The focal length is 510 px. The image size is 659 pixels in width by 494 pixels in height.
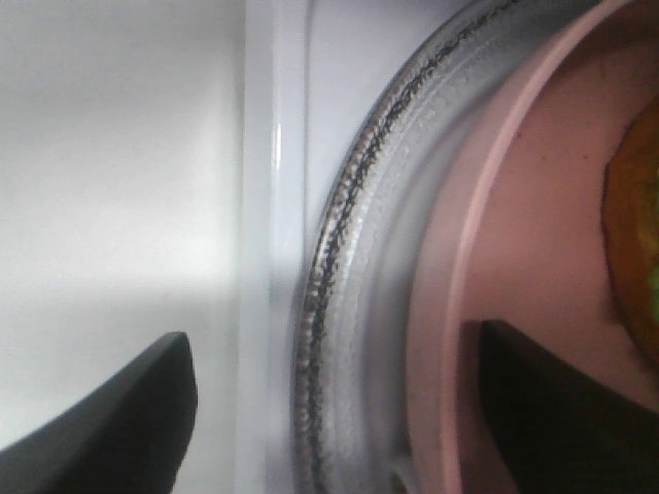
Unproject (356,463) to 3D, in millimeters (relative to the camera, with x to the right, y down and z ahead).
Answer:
(6, 56, 123)

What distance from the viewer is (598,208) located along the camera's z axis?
0.479ft

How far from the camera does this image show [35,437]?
0.076 m

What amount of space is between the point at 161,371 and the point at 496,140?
7.7 cm

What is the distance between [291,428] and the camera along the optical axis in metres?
0.119

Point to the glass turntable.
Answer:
(350, 268)

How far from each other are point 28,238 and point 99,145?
0.032 m

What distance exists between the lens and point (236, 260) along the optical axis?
16.5 centimetres

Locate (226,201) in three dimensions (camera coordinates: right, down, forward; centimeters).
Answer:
(-3.3, -0.9, 16.5)

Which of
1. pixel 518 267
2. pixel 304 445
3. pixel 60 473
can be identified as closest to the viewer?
pixel 60 473

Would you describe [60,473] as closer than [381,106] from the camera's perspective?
Yes

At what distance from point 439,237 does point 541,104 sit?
0.190 feet

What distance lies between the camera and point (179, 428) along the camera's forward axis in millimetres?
107

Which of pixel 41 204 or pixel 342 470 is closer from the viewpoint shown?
pixel 342 470

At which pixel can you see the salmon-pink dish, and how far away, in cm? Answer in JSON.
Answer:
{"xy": [525, 236], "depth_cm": 13.7}

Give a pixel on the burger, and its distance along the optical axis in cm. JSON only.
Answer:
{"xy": [633, 236], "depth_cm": 13.2}

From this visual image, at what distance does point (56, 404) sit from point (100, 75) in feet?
0.310

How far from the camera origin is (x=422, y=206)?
0.130 meters

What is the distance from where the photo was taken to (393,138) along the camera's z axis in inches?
4.92

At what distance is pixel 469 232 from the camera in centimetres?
9.4
